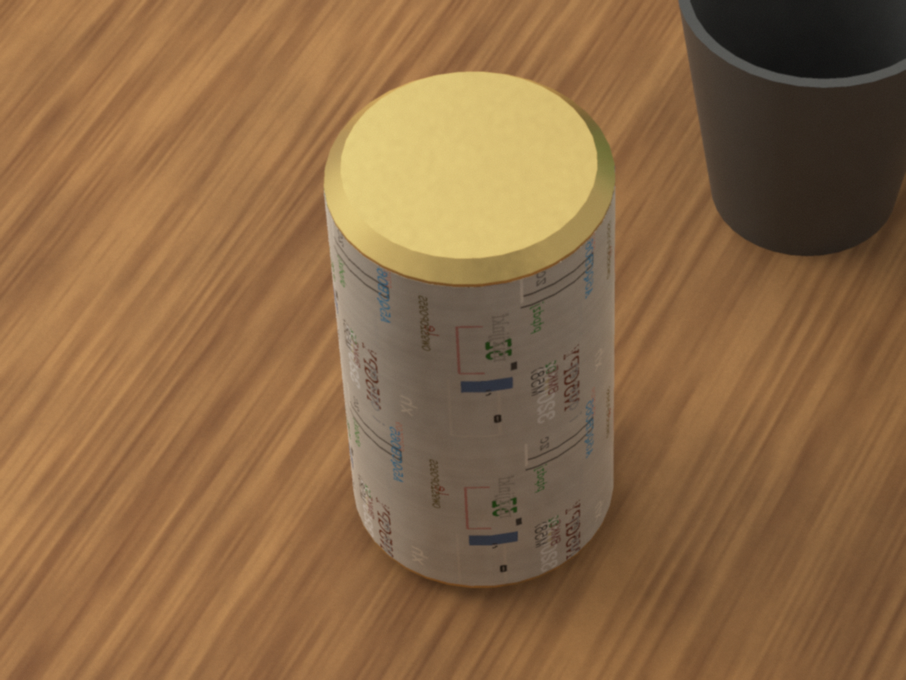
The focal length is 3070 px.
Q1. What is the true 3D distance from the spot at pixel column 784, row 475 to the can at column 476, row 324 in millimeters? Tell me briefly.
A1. 134 mm

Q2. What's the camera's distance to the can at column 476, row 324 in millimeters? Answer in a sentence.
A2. The depth is 684 mm.

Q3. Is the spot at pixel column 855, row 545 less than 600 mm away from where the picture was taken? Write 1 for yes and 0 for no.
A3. 0

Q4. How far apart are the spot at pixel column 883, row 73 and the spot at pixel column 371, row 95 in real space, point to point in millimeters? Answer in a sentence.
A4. It's about 170 mm.

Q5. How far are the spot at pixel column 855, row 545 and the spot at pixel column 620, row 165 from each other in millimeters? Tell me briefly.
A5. Best guess: 143 mm.

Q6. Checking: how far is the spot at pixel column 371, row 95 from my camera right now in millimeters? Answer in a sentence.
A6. I'd estimate 879 mm.

